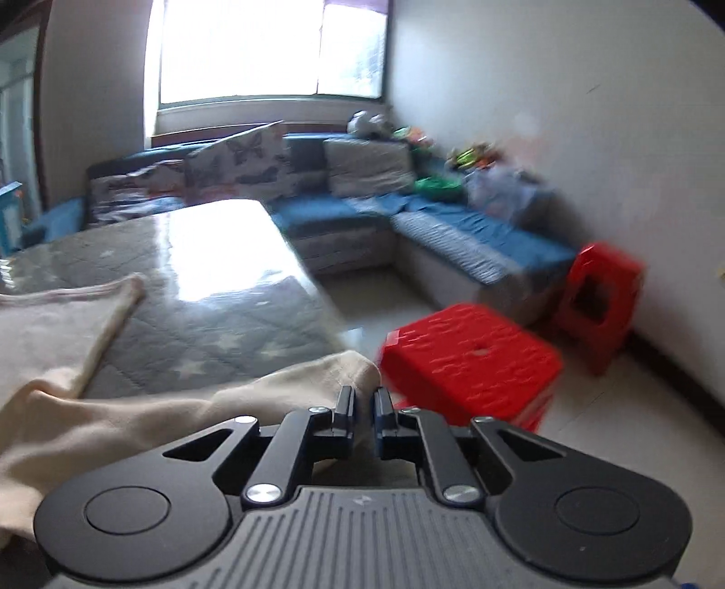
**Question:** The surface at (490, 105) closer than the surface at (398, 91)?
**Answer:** yes

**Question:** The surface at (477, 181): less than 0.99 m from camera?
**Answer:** no

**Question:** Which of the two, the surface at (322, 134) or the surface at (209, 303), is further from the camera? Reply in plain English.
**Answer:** My answer is the surface at (322, 134).

